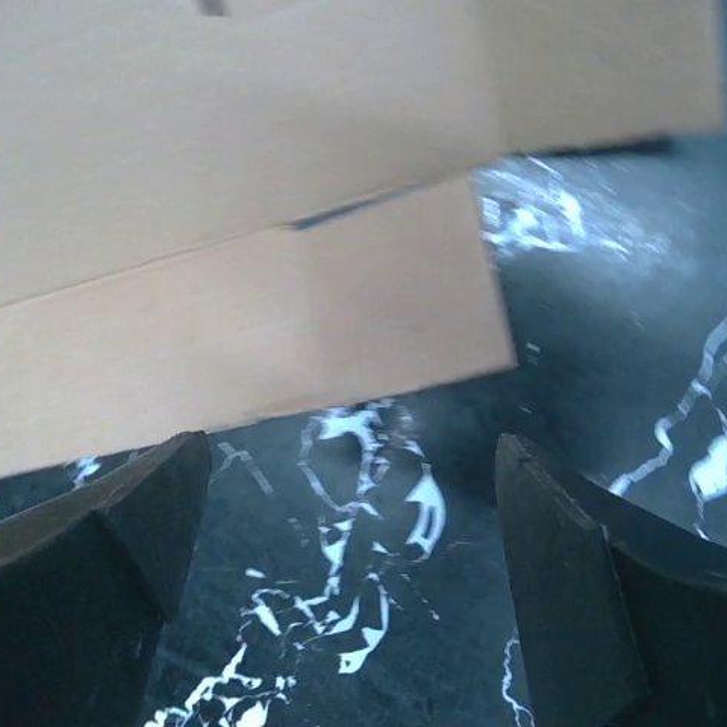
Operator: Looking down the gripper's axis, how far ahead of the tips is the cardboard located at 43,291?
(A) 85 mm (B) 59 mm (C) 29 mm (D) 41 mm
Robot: A
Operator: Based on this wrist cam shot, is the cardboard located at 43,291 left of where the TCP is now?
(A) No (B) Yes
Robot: B
